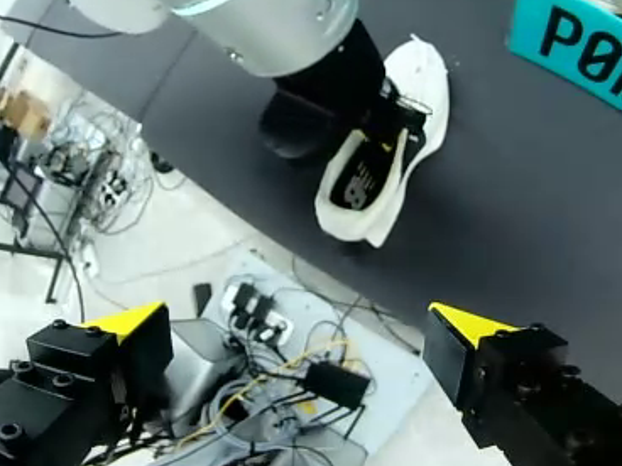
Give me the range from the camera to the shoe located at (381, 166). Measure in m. about 0.425 m
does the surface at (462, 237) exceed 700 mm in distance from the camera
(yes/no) no
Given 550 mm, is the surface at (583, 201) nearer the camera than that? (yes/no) yes
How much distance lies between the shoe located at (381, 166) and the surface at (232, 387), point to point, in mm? about 994 mm
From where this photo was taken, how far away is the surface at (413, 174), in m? about 0.454 m
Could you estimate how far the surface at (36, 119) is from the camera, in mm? about 1966 mm
